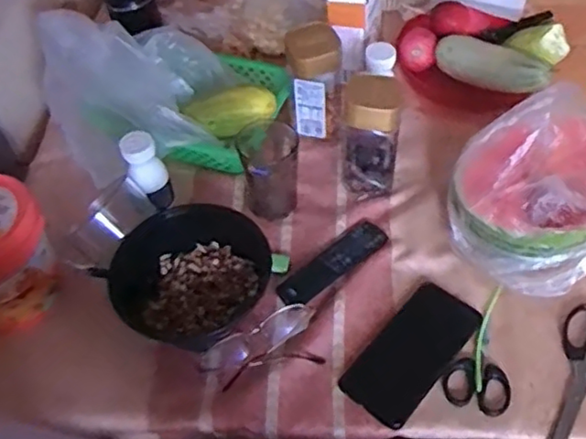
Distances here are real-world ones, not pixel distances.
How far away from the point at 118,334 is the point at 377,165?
0.365 meters

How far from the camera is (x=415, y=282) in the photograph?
2.303 feet

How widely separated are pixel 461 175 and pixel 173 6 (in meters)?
0.572

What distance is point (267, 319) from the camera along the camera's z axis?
66.2cm

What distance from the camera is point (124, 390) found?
630 millimetres

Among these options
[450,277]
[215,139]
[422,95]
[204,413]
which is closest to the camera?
[204,413]

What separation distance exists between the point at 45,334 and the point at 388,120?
44.1cm

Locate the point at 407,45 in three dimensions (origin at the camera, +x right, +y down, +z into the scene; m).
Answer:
(0.165, -0.251, 0.891)

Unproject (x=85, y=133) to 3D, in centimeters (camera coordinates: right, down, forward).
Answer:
(-27.9, -11.6, 83.4)

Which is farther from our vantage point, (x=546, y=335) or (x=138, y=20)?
(x=138, y=20)

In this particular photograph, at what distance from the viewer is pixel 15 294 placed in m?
0.650

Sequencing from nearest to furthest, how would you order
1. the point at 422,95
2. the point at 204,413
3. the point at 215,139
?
the point at 204,413
the point at 215,139
the point at 422,95

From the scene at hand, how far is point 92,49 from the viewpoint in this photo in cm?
80.2

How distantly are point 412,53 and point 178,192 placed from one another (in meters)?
0.386

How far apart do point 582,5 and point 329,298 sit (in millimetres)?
1439

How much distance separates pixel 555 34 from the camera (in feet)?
2.701

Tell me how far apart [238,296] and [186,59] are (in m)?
0.357

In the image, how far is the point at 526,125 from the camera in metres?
0.623

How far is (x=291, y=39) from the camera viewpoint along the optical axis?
78.6cm

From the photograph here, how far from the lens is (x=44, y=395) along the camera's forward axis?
2.049 ft

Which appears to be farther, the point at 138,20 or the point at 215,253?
the point at 138,20

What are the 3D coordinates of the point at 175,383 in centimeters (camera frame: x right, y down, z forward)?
(-12.0, 16.8, 63.2)

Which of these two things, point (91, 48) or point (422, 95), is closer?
point (91, 48)
